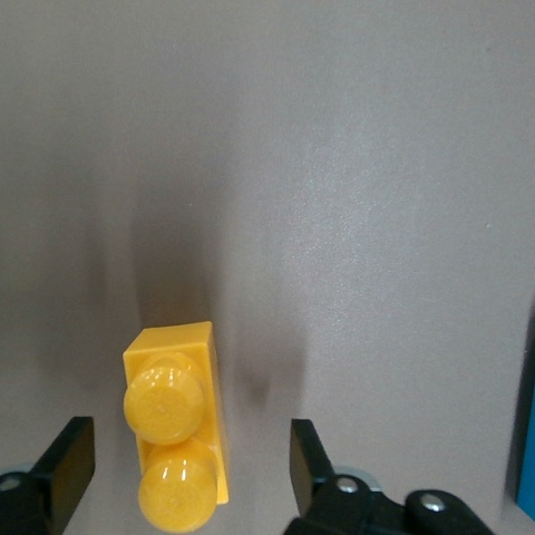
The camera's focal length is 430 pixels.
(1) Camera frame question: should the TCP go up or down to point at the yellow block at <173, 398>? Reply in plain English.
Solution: Move up in the image.
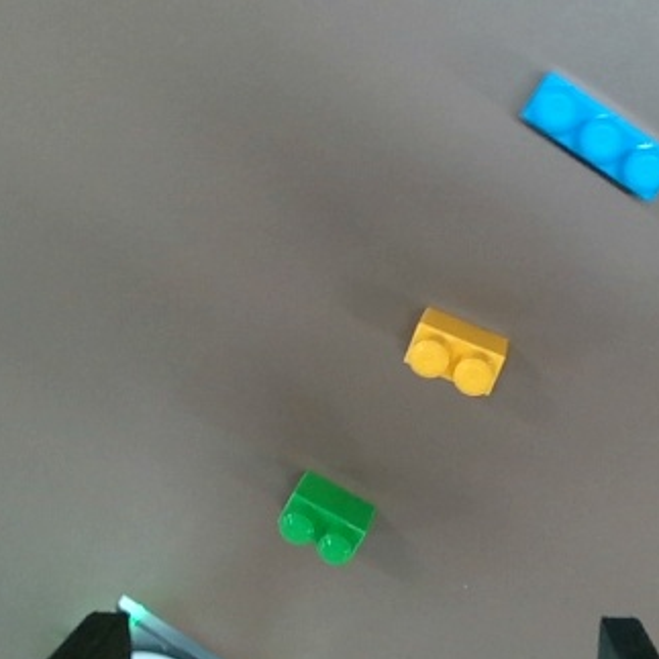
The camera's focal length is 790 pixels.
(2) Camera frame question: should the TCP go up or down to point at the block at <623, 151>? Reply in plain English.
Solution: Move up in the image.
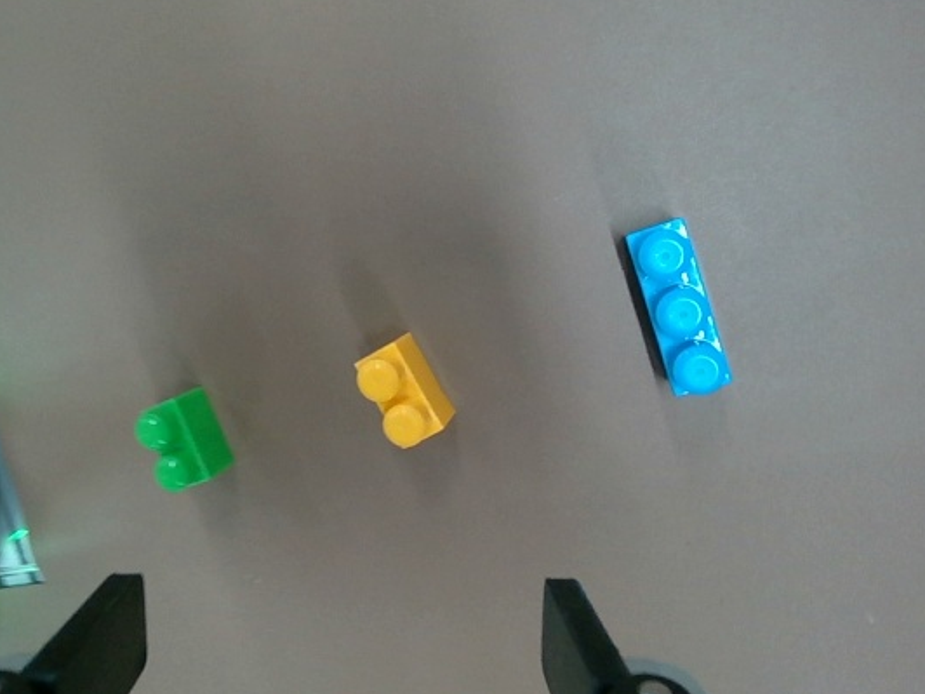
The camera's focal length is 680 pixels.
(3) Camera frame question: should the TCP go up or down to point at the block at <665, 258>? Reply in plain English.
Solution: Move up in the image.
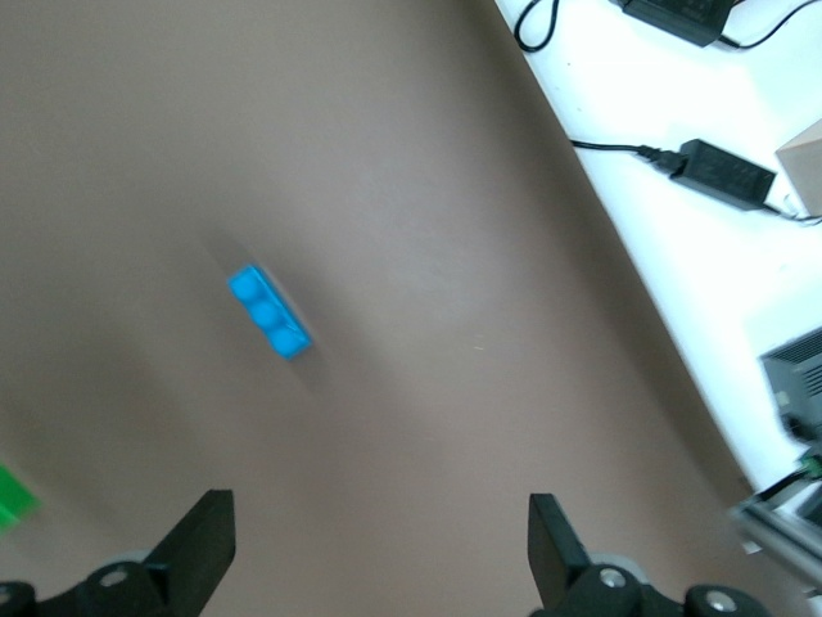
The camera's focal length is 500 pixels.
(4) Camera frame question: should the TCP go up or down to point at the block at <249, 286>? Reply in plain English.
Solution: Move up in the image.
